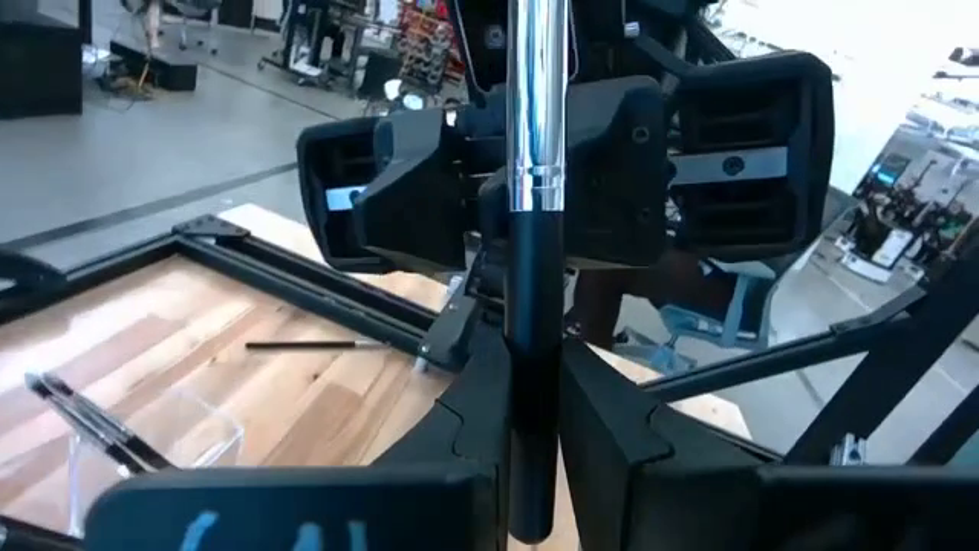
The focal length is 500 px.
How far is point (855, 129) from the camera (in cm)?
382.5
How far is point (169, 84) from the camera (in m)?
3.68
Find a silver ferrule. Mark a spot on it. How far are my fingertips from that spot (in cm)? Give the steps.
Where the fingertips would meet: at (538, 367), depth ≈ 11.0 cm
Silver ferrule: at (536, 81), depth ≈ 9.4 cm
Forward = object depth - fingertip depth = 9.4 - 11.0 = -1.6 cm
Right of the fingertips ≈ -0.2 cm
Down from the fingertips ≈ -5.7 cm
Distance = √(forward² + right² + down²) = √((-1.6)² + (-0.2)² + (-5.7)²) = 5.9 cm
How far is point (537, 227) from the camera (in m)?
0.10
